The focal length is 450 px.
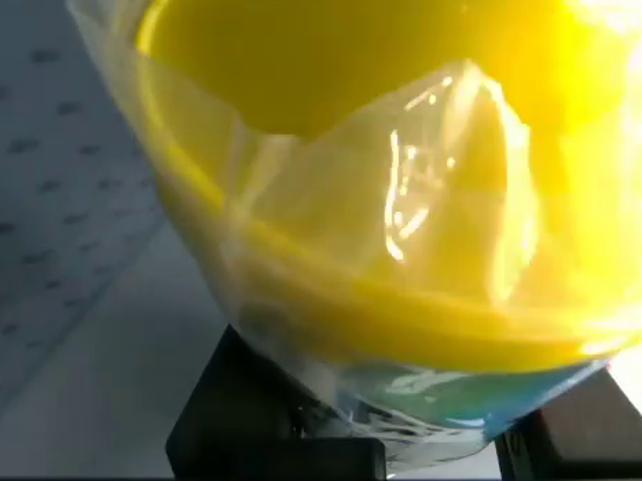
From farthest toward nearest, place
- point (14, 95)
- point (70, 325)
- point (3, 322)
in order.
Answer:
1. point (70, 325)
2. point (3, 322)
3. point (14, 95)

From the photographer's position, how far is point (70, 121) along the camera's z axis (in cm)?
20.4

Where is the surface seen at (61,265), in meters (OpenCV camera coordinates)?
(-0.127, 0.013, 0.232)

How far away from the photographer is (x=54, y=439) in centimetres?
23.1

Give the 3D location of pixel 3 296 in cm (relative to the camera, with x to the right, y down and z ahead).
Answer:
(-13.8, 2.4, 20.7)

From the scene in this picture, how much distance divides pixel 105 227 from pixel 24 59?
9.7 centimetres

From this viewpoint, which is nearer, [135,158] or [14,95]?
[14,95]

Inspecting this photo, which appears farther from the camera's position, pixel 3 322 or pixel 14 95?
pixel 3 322

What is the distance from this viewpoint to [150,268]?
28.5 centimetres

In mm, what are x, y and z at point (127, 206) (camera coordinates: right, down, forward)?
(-107, -19, 262)

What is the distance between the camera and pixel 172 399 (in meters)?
0.24

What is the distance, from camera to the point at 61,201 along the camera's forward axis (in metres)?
0.22

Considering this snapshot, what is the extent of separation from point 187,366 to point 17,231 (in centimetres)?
10.6

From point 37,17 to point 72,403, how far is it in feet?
0.59

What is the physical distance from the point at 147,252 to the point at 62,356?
74 mm

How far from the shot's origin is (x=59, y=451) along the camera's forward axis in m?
0.23

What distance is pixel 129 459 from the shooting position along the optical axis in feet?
0.75

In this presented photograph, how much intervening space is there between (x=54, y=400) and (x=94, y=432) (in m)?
0.03

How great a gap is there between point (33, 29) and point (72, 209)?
81mm

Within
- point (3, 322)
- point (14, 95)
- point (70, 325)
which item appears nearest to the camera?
point (14, 95)

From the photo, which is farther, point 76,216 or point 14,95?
point 76,216

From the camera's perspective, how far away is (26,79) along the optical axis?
0.18 metres

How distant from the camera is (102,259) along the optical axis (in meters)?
0.26
